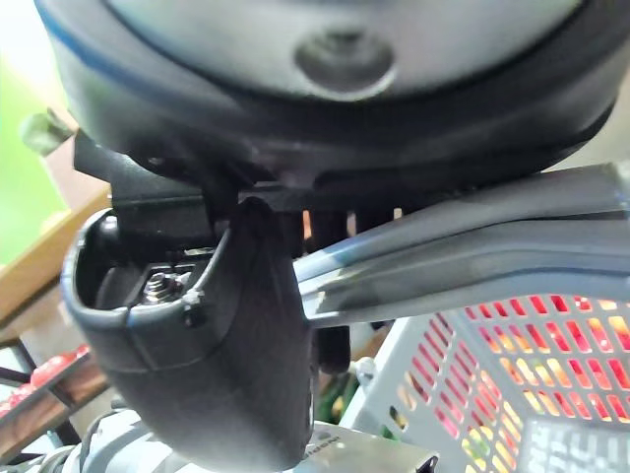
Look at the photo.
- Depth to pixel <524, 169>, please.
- 64mm
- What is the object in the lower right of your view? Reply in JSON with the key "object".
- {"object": "plastic basket"}
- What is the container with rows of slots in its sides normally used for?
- Holding or carrying items
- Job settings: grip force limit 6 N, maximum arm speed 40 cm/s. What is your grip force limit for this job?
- 6 N
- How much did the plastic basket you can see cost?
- I can't tell the basket's price from this photo.
